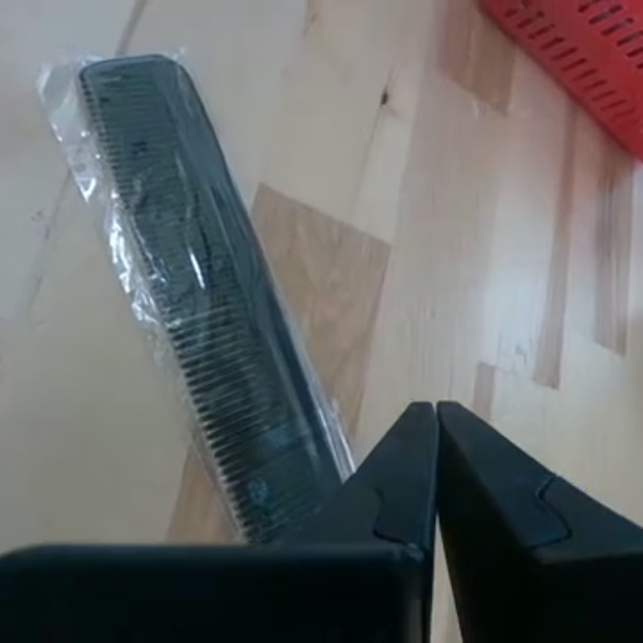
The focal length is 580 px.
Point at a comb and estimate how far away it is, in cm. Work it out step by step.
Position in the image: (265, 429)
Endpoints: (156, 313), (267, 267)
Apparent size = √((267 − 156)² + (313 − 267)²) = 120 px
Physical size ≈ 3.1 cm
Distance from the camera = focal length × physical size / apparent size = 580 × 3.1 / 120 = 15.0 cm
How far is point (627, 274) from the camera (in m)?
0.266
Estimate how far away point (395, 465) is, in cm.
7.7
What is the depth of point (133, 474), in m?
0.130
